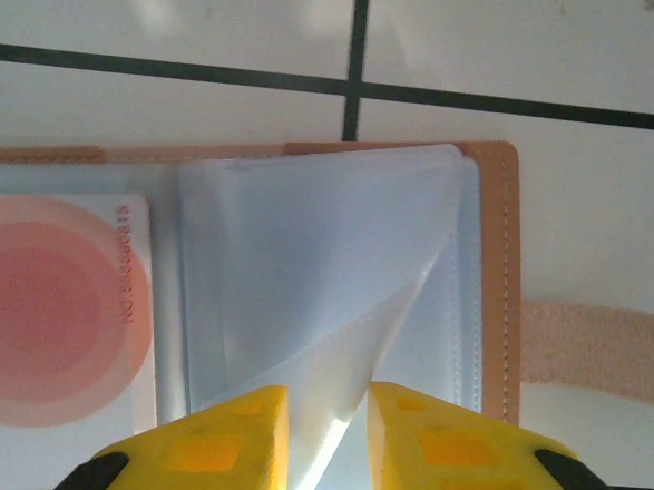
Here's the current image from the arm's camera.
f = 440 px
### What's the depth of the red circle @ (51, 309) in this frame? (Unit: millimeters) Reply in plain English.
From the viewpoint of this photo, the red circle @ (51, 309) is 100 mm away.

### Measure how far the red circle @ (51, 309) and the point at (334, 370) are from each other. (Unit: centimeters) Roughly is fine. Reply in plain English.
Measured in 3D, the distance from the red circle @ (51, 309) to the point at (334, 370) is 7 cm.

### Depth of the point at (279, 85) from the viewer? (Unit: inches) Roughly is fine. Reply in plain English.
The camera is separated from the point at (279, 85) by 4 in.

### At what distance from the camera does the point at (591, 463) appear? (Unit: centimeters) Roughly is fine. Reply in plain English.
The point at (591, 463) lies at roughly 12 cm from the camera.

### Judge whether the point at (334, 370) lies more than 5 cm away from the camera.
Yes.

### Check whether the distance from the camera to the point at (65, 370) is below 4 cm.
No.

